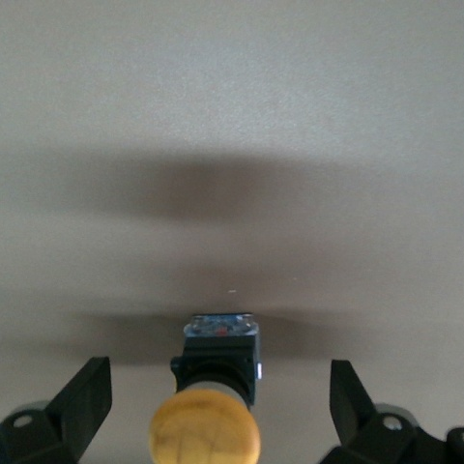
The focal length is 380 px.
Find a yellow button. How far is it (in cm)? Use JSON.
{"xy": [204, 431], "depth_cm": 12.3}
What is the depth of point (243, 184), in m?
0.18
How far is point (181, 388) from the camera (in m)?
0.15
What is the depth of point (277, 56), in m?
0.17
